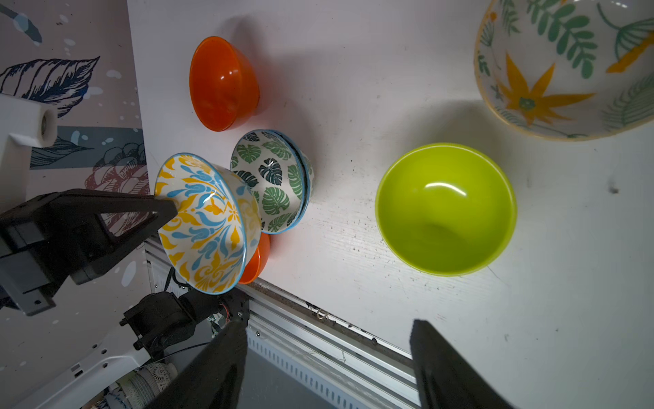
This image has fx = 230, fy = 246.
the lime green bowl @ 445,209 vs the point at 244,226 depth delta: 6.3 cm
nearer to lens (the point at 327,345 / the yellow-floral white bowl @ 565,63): the yellow-floral white bowl @ 565,63
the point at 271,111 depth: 33.7 cm
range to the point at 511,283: 23.1 cm
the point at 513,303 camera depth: 23.4 cm
